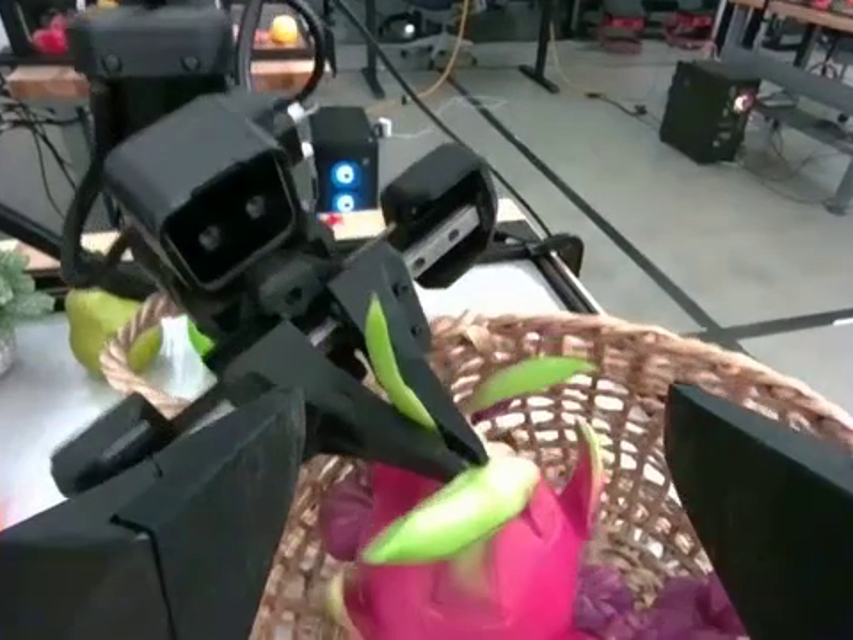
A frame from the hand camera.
Estimate the straight-line distance from the gripper tips to the basket at (x=647, y=358). Use millimeters.
=> Around 198 mm
